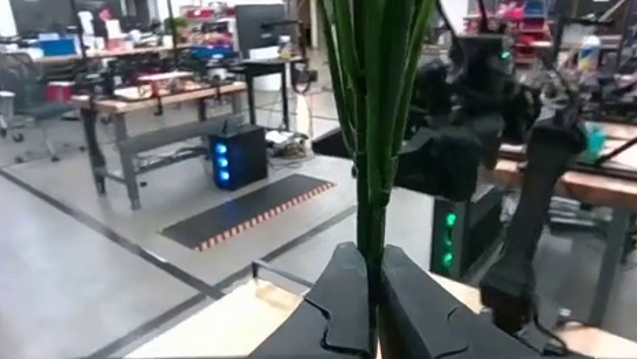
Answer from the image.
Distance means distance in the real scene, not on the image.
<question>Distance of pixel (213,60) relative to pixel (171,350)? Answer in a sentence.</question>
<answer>A straight line from pixel (171,350) to pixel (213,60) would be 396cm long.</answer>
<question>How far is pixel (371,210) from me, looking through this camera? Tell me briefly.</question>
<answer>From the lens, pixel (371,210) is about 10cm away.</answer>
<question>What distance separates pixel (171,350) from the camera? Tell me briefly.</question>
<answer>The camera is separated from pixel (171,350) by 60cm.</answer>
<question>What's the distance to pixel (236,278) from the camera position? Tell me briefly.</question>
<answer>Along the camera's viewing axis, pixel (236,278) is 264cm out.</answer>
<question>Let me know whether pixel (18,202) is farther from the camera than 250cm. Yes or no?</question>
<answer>yes</answer>
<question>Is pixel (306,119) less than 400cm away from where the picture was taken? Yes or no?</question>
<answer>no</answer>
